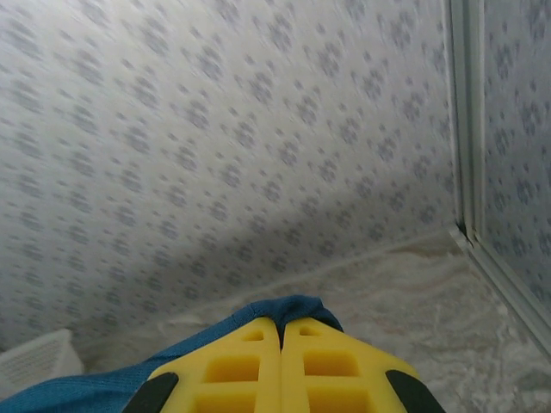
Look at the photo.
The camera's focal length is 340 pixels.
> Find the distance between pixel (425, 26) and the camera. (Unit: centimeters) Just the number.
50.7
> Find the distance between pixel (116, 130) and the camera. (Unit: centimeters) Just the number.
56.5
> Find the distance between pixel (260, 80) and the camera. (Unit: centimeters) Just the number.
53.6
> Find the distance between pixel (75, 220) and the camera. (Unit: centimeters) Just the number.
66.4
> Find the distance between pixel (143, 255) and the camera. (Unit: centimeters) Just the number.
73.1
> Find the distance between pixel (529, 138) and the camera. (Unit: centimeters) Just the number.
46.2
